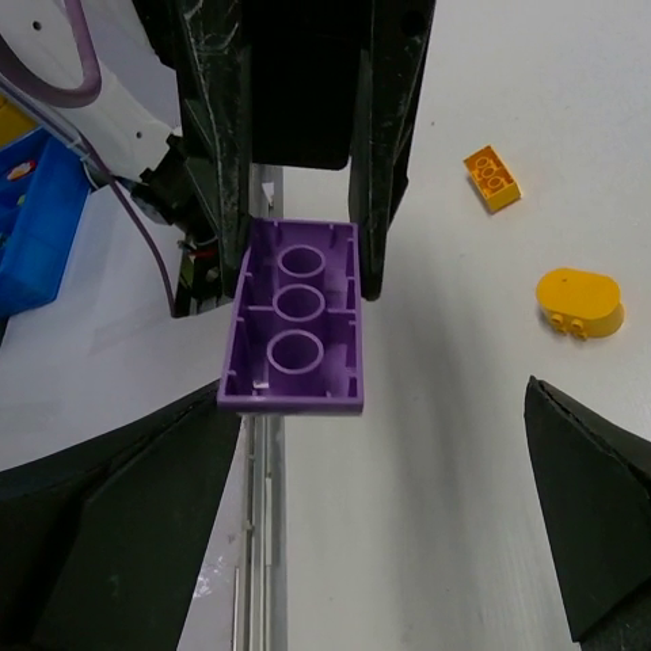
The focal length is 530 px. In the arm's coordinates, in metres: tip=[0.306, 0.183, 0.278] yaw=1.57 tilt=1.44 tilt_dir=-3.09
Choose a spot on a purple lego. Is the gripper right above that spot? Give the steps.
Purple lego: at (296, 316)
Spot straight below the gripper: (382, 392)
Error right in the image ≈ -0.016 m
Error up in the image ≈ 0.016 m
Image right, in the arm's axes = (cos(yaw), sin(yaw)) = (cos(1.57), sin(1.57)) = (0.001, 1.000)
Image up, in the arm's axes = (-sin(yaw), cos(yaw)) = (-1.000, 0.001)
Move = error right × image right + error up × image up = -0.016 × (0.001, 1.000) + 0.016 × (-1.000, 0.001) = (-0.016, -0.016) m
Goal = tip + move = (0.306, 0.183) + (-0.016, -0.016) = (0.290, 0.167) m
Distance to move = √((-0.016)² + (-0.016)²) = 0.023 m
Lined up (within 0.02 m)? 0.023 ≥ 0.02, so no
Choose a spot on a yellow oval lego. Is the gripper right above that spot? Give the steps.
Yellow oval lego: at (581, 301)
Spot straight below the gripper: (382, 392)
Error right in the image ≈ 0.051 m
Error up in the image ≈ 0.162 m
Image right, in the arm's axes = (cos(yaw), sin(yaw)) = (cos(1.57), sin(1.57)) = (0.001, 1.000)
Image up, in the arm's axes = (-sin(yaw), cos(yaw)) = (-1.000, 0.001)
Move = error right × image right + error up × image up = 0.051 × (0.001, 1.000) + 0.162 × (-1.000, 0.001) = (-0.162, 0.051) m
Goal = tip + move = (0.306, 0.183) + (-0.162, 0.051) = (0.144, 0.234) m
Distance to move = √((-0.162)² + 0.051²) = 0.170 m
Lined up (within 0.02 m)? 0.170 ≥ 0.02, so no
